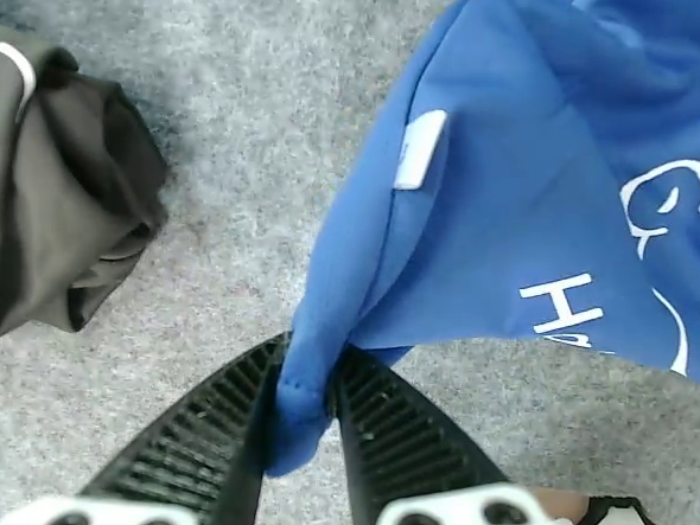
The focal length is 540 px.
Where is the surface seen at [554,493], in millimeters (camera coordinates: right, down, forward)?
(83, 93, 224)

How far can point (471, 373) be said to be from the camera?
20.5 cm

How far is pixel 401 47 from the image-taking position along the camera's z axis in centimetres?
16.3

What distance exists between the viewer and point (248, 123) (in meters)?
0.172

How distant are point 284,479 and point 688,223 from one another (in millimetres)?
173

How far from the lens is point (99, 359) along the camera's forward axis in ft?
0.673

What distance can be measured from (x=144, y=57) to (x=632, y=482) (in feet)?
0.786

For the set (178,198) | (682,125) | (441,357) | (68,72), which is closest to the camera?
(68,72)

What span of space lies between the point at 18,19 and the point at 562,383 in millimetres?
221

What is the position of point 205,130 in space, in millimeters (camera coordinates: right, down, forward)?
(-47, -43, 173)

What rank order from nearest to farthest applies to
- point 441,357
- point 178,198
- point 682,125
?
point 682,125 → point 178,198 → point 441,357

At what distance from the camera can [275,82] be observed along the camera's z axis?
16.8 cm

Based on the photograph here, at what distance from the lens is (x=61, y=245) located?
0.144 meters

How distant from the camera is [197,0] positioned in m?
0.159

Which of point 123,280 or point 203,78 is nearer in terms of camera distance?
point 203,78

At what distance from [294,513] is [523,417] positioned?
0.103 m

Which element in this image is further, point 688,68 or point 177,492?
point 688,68

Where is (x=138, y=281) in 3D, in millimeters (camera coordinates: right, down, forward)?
(-76, 7, 193)

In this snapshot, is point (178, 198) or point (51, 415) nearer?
point (178, 198)

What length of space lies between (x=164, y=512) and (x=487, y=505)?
45 mm

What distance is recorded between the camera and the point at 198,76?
0.167 meters

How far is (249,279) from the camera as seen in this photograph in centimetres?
19.1
